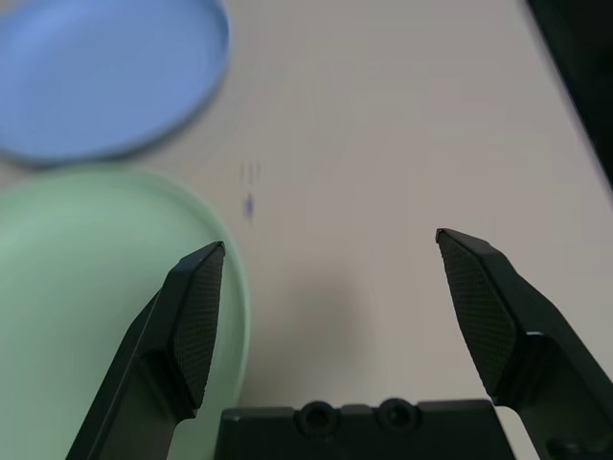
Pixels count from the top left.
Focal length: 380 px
Tell me the distance from the viewpoint to the spot at pixel (x=22, y=426).
Answer: 17.8 centimetres
When you look at this picture and think about how far things are from the camera, which would you say is nearer, the spot at pixel (x=456, y=365) or the spot at pixel (x=170, y=122)?
Answer: The spot at pixel (x=456, y=365)
If I'm looking through this camera, how far away is the spot at pixel (x=211, y=239)?
Answer: 22.1 centimetres
Looking at this photo, what's the depth of the spot at pixel (x=547, y=277)?
Answer: 20.5 centimetres
Taking the spot at pixel (x=105, y=357) as the reference, how far behind it is the spot at pixel (x=197, y=169) in depth?
Answer: 5.1 centimetres
